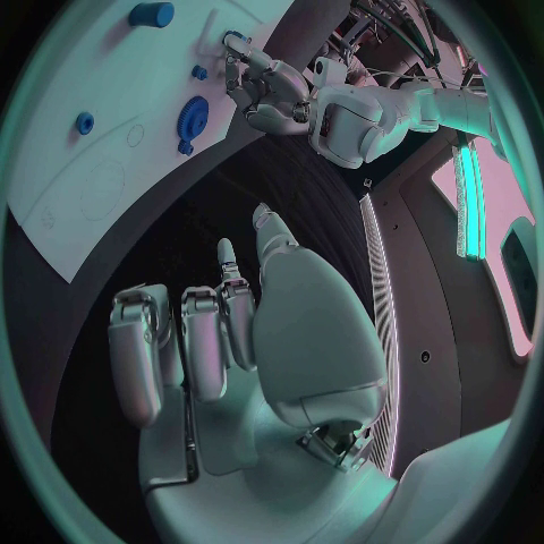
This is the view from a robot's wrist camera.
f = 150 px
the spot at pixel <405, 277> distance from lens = 1.27 m
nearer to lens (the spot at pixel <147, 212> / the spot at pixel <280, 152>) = the spot at pixel <147, 212>
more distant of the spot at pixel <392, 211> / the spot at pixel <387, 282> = the spot at pixel <392, 211>
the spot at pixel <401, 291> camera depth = 1.24 m
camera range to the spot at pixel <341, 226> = 1.52 m
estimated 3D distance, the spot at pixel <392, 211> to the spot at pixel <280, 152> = 1.89 m
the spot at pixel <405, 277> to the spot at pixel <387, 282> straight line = 0.22 m
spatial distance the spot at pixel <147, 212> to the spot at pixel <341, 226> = 1.68 m
